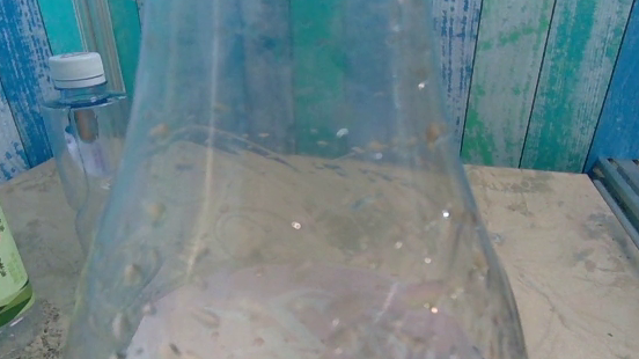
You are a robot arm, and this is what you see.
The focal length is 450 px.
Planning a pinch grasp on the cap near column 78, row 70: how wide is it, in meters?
about 0.021 meters

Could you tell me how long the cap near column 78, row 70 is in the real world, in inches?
about 1.2 inches

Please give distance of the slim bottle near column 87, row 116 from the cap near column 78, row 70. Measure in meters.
about 0.029 meters

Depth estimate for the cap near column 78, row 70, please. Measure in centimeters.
about 28.5 centimeters

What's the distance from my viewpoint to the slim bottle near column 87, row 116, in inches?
about 11.7 inches

